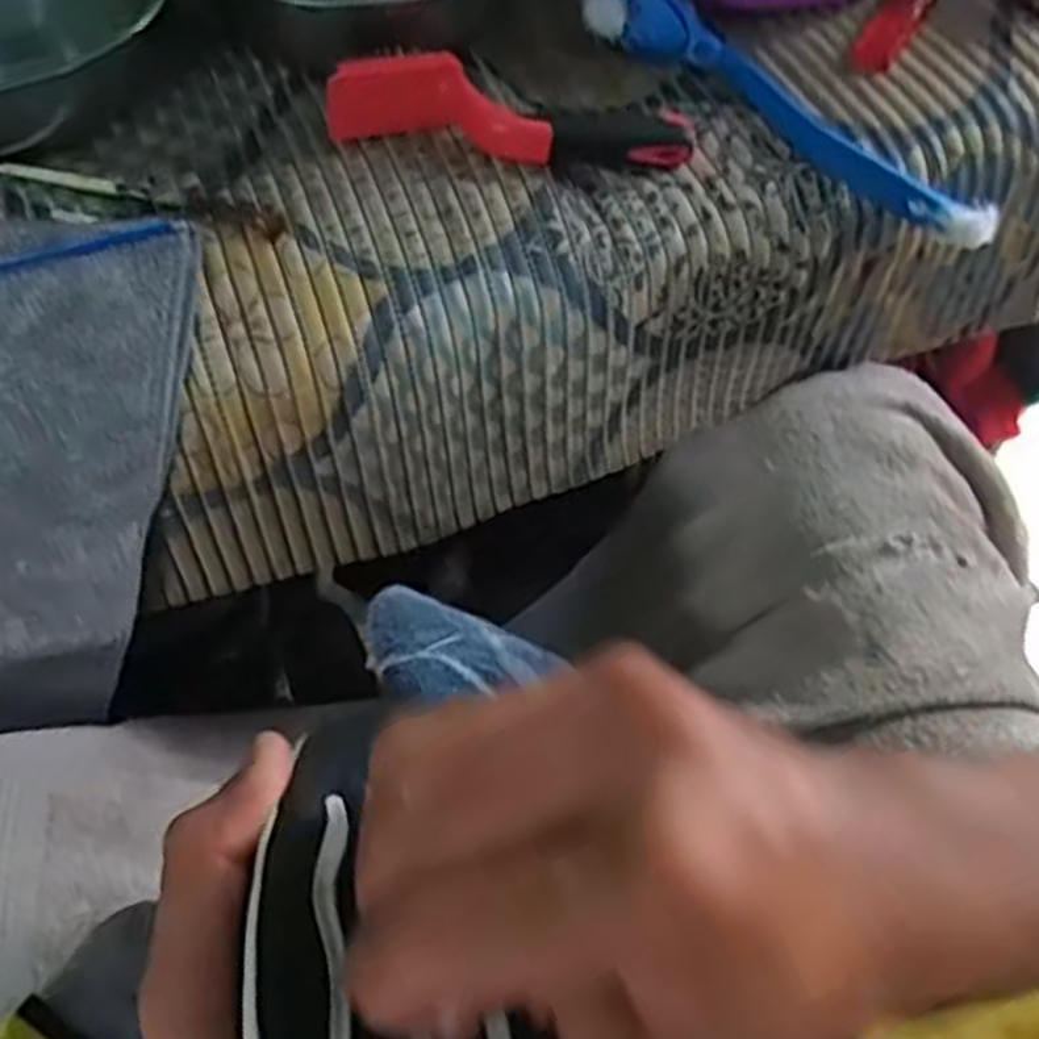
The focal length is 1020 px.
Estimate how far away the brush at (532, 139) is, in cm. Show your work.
Opposite edges: (326, 87), (692, 136)
Real size across the line of sight ~ 18.4 cm
Apparent size = sqrt((692 - 326)**2 + (136 - 87)**2) = 369 px
Distance = focal length * real size / apparent size = 1020 * 18.4 / 369 = 50.9 cm
